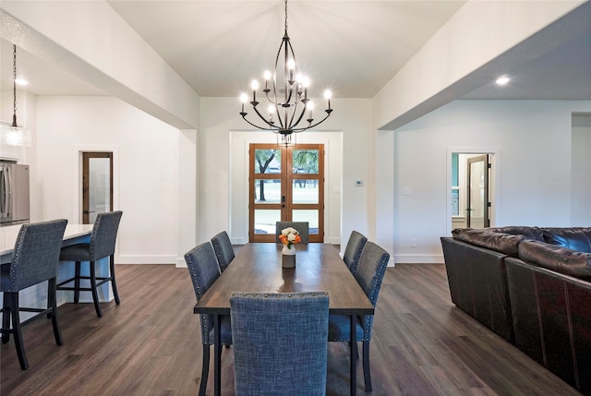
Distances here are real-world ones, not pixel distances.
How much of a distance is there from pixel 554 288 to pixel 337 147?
562cm

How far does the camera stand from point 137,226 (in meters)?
5.15

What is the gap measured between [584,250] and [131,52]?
16.3ft

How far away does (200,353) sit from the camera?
7.97 ft

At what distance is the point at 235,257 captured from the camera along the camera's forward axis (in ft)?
8.69

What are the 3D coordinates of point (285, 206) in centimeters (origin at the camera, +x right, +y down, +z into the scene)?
(-24, 20, 725)

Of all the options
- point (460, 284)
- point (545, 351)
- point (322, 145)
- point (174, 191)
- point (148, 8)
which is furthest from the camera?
point (322, 145)

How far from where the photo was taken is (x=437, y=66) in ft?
9.80

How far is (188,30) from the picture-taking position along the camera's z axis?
116 inches

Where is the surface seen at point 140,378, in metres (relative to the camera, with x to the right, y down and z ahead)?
(-1.09, 1.27, 2.10)

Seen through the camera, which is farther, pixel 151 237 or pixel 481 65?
pixel 151 237

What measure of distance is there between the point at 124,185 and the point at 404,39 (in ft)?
15.6

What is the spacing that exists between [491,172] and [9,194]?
25.7ft

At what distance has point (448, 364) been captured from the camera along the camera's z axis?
7.45 ft

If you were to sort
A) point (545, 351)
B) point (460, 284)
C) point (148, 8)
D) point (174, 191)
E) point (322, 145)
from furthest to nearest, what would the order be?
point (322, 145)
point (174, 191)
point (460, 284)
point (148, 8)
point (545, 351)

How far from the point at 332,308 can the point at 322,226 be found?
5769 mm

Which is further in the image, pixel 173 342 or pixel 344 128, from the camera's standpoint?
pixel 344 128

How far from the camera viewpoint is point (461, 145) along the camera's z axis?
5293 millimetres

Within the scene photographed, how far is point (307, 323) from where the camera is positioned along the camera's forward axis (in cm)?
123

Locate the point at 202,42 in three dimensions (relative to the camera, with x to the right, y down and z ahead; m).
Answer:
(-0.99, -1.66, 3.20)

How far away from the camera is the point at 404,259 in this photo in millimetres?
5297

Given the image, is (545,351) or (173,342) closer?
(545,351)

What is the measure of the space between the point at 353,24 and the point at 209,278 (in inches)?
102
